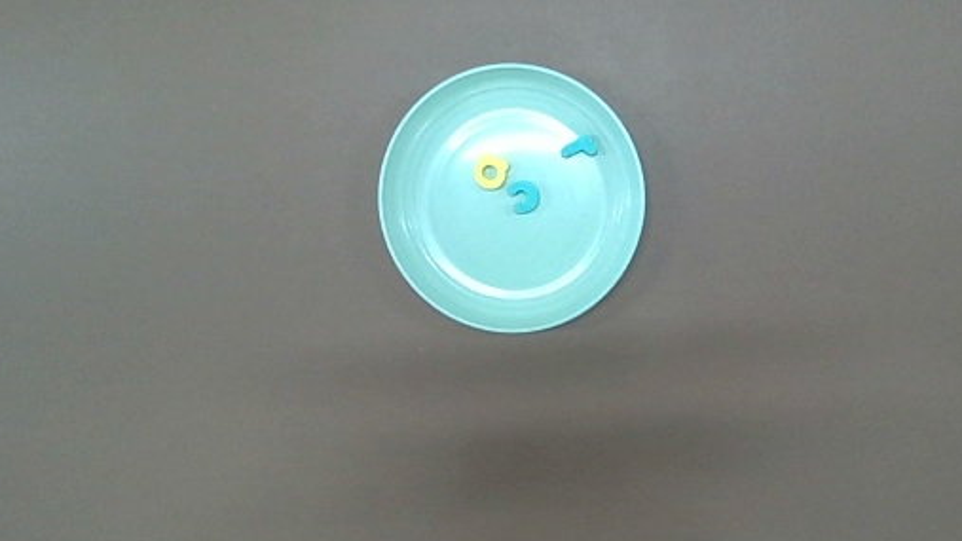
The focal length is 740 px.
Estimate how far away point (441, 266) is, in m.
0.569
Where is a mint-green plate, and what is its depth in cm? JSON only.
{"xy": [511, 272], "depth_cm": 57.1}
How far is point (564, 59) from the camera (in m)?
0.554
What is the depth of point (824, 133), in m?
0.554
